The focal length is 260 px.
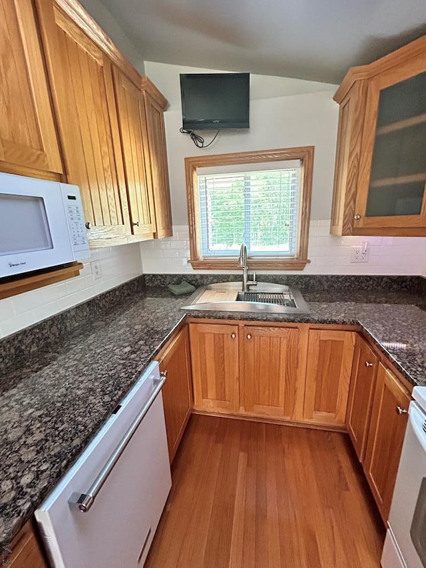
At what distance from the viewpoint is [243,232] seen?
2150 mm

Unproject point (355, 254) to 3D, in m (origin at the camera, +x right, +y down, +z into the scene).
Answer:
(1.09, -0.22, 1.96)

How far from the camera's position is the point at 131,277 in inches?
84.3

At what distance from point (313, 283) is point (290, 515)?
4.81ft

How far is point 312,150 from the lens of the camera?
1.86 m

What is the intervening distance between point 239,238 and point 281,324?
881mm

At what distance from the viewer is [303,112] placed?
1.81 m

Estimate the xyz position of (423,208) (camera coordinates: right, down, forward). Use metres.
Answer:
(1.18, -0.42, 1.43)

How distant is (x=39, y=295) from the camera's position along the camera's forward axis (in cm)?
129

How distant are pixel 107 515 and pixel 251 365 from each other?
1100 mm

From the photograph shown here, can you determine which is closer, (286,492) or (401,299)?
(286,492)

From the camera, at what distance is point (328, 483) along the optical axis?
1.45 meters

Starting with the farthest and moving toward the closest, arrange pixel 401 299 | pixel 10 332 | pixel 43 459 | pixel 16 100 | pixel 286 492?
1. pixel 401 299
2. pixel 286 492
3. pixel 10 332
4. pixel 16 100
5. pixel 43 459

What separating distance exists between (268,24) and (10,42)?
45.8 inches

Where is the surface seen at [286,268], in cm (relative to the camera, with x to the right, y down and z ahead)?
(60, -12, 208)

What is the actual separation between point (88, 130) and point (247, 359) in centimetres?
155

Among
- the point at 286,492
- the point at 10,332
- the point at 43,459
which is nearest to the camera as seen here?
the point at 43,459

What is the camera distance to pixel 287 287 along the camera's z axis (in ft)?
6.74

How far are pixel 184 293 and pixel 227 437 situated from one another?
1.09m

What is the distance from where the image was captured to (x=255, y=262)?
82.9 inches

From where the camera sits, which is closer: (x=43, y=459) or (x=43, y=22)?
(x=43, y=459)

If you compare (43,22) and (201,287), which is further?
(201,287)

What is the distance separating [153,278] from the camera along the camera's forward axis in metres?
2.32
